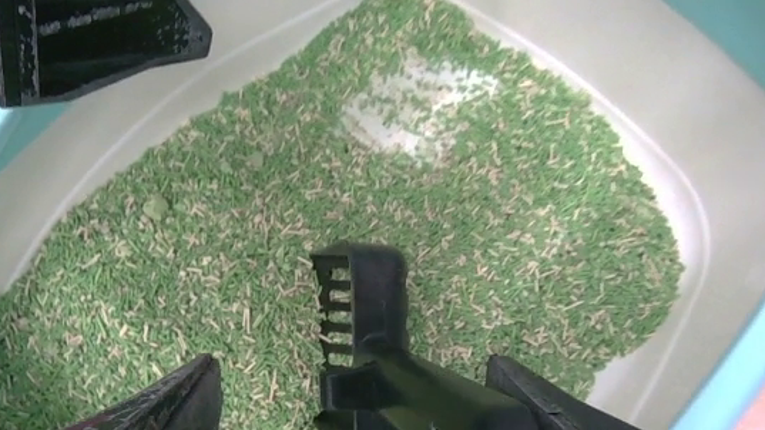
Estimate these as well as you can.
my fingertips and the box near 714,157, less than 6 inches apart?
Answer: no
